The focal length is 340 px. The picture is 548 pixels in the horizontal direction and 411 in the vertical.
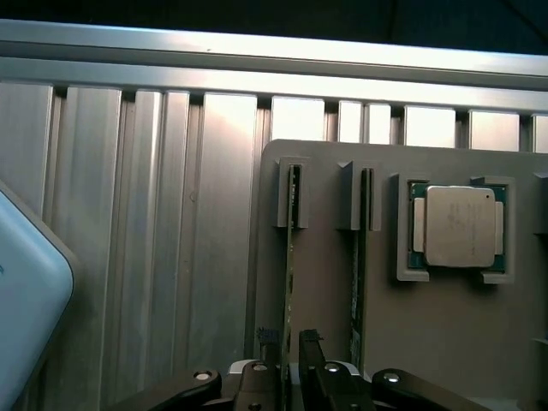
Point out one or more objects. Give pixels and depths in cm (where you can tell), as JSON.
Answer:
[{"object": "ram", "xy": [291, 256]}, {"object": "square silver processor", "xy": [461, 225], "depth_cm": 17.7}]

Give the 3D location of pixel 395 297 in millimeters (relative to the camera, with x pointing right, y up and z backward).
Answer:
(68, -49, -188)

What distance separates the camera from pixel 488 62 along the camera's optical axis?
20.5 cm

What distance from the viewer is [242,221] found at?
19.5cm

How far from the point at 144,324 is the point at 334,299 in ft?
0.356

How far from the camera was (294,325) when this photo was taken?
186mm

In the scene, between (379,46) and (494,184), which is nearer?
(494,184)

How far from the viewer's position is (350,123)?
7.89 inches

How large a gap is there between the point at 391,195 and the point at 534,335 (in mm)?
115

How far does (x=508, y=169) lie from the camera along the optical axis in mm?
195

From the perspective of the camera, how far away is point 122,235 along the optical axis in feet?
0.634

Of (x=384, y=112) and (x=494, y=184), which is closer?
(x=494, y=184)

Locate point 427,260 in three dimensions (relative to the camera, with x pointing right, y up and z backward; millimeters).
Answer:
(81, -27, -176)

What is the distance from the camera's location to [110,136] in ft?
0.640

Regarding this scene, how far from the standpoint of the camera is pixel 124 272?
0.192 meters

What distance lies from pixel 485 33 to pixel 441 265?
4.138ft

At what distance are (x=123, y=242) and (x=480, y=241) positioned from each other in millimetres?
196
